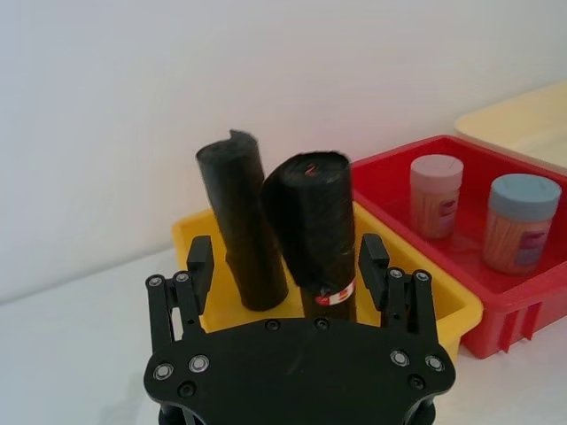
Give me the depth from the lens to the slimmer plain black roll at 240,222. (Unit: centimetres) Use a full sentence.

The range from the camera to the slimmer plain black roll at 240,222 is 27.6cm.

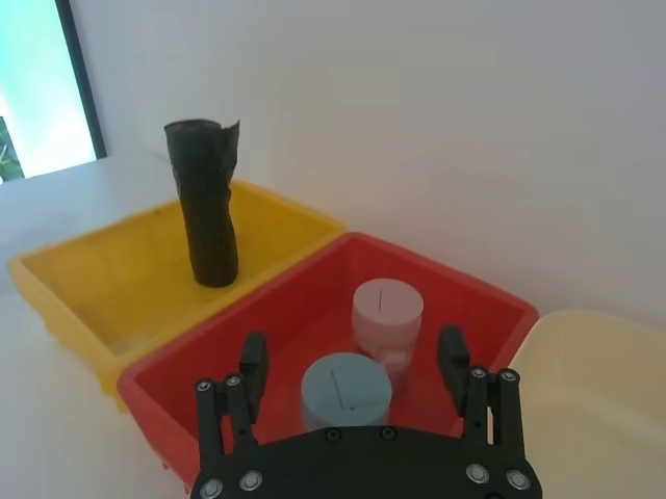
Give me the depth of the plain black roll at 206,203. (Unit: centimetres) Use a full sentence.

The range from the camera to the plain black roll at 206,203 is 40.0cm.

